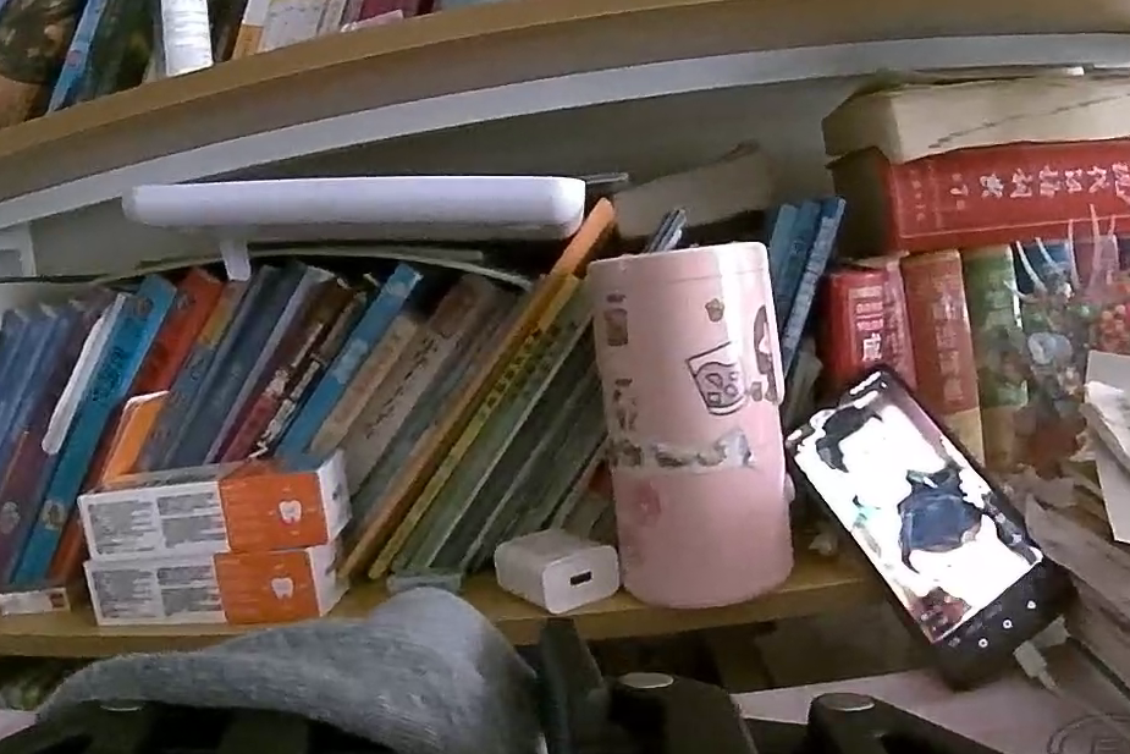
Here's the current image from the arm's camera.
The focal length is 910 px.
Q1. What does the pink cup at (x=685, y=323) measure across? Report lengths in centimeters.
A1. approximately 8.0 centimeters

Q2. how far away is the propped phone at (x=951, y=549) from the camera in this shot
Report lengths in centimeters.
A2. approximately 37.9 centimeters

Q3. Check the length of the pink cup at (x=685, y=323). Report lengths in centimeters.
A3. approximately 16.1 centimeters

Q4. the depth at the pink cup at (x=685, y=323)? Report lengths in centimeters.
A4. approximately 38.8 centimeters

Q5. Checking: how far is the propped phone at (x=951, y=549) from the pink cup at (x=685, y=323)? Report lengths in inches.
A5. approximately 6.4 inches

